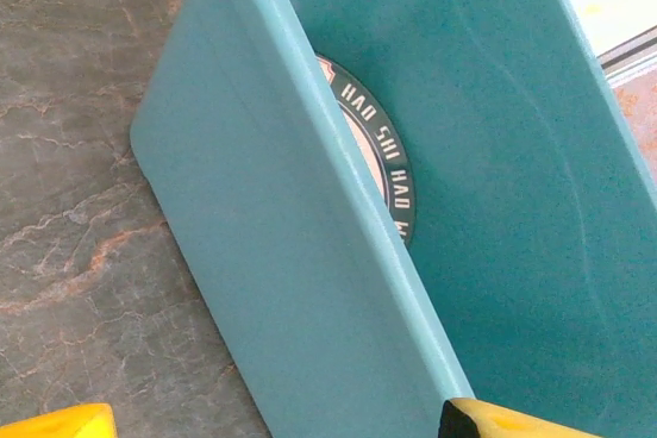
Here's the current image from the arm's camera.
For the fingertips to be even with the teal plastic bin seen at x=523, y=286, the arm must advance 22.5 centimeters.
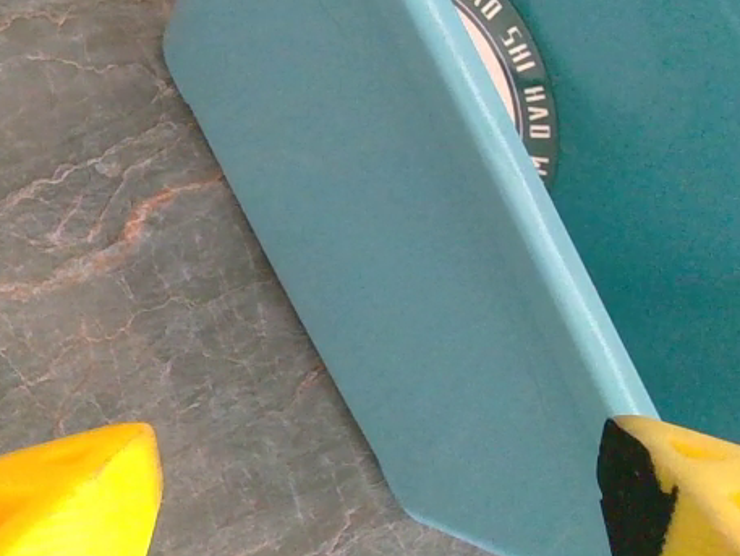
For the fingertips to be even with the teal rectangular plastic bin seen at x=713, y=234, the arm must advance 22.7 centimeters.
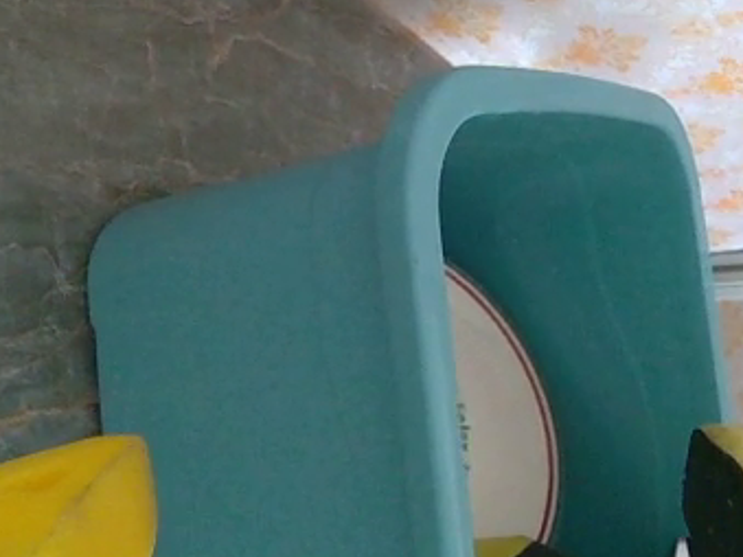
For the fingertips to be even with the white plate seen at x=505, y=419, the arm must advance 24.7 centimeters.
